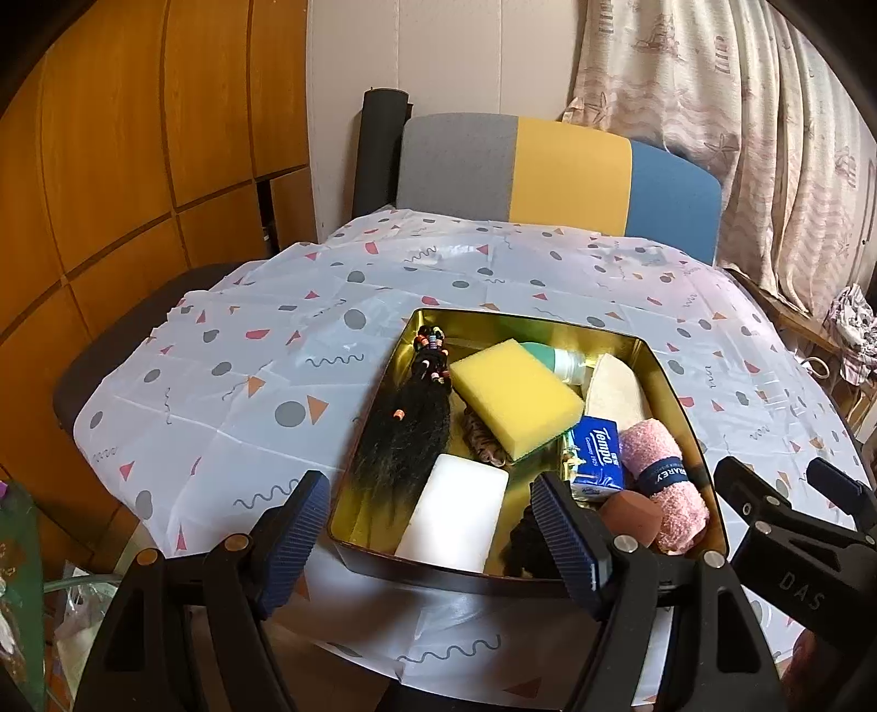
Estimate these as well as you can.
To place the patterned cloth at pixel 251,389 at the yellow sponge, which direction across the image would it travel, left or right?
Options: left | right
right

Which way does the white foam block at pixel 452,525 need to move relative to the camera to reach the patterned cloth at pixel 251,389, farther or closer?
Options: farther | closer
farther

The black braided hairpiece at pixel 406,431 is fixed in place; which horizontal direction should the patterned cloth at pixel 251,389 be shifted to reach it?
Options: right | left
right

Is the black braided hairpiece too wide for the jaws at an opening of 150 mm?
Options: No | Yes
No

